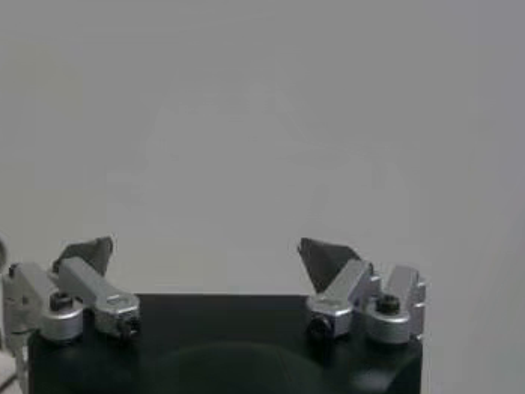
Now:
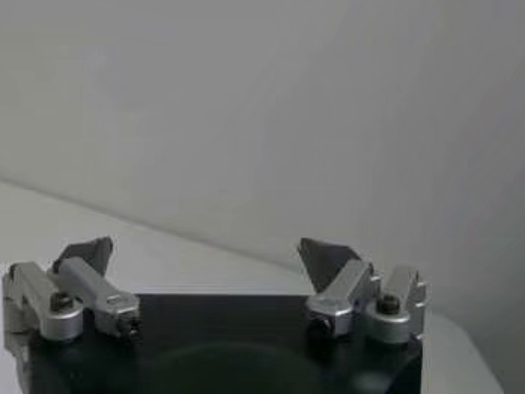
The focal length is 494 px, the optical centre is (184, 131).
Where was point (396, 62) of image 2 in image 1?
out of view
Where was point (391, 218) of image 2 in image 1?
out of view
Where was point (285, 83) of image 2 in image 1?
[454, 308]
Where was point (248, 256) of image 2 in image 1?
out of view
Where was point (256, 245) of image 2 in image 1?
out of view
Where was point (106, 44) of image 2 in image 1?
[247, 266]
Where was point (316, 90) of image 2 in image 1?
[495, 316]
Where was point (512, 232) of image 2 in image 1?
out of view
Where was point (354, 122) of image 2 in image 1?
out of view
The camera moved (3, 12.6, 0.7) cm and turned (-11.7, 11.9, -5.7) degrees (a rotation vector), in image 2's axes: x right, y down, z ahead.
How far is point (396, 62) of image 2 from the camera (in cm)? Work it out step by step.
Same point in image 1: out of view, so can't triangulate
Estimated depth ≈ 45.8 cm
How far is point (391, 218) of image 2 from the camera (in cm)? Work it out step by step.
Same point in image 1: out of view, so can't triangulate
Estimated depth ≈ 48.6 cm
